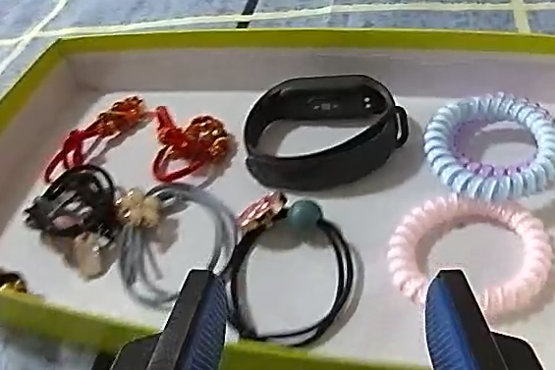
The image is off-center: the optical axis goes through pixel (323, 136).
Can you work out the 3D position of the black wristband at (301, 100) relative to the camera? Please use x forward, y right, z down and give the numbers in millimetres.
Answer:
(258, -9, -16)
